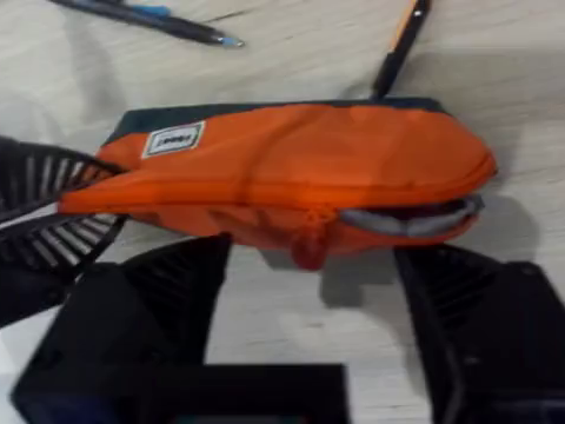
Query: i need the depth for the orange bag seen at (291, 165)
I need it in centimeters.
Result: 21.1
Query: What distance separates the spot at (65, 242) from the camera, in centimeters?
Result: 23.1
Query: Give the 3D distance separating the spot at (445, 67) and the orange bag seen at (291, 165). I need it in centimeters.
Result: 11.6
